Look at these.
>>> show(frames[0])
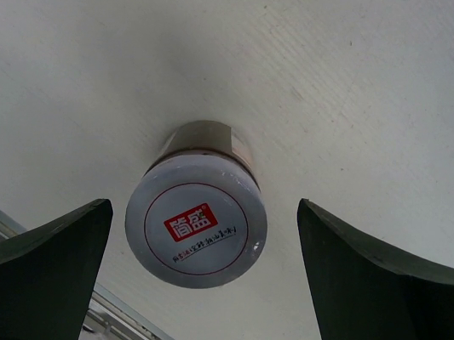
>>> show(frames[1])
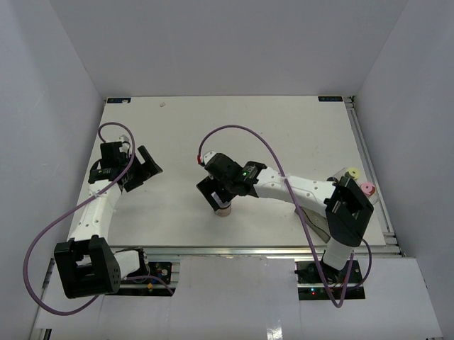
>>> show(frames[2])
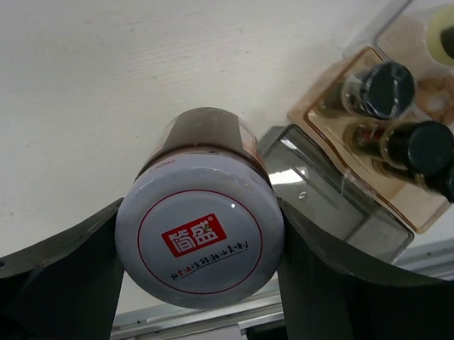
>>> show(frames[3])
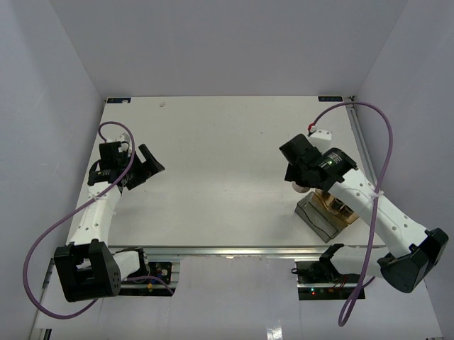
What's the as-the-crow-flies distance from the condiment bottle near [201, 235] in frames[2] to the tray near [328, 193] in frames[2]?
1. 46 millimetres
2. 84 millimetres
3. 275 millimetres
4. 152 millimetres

3

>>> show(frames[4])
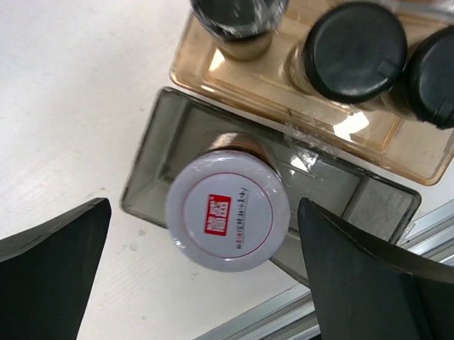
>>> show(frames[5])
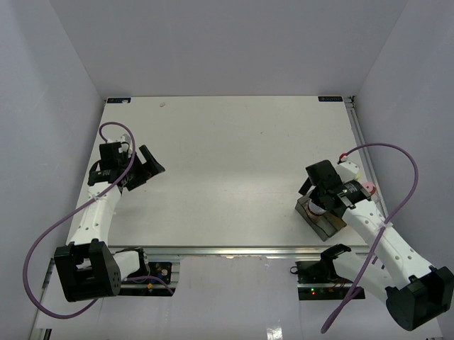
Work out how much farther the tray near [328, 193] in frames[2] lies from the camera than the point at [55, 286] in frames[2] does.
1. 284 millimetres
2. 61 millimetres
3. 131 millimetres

1

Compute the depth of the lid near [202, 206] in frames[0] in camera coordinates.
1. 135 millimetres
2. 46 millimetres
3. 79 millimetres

1

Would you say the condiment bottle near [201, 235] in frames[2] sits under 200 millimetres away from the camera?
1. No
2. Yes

2

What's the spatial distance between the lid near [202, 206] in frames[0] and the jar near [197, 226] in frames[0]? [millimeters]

10 millimetres.

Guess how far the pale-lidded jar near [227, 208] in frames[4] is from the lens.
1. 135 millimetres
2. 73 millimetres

1

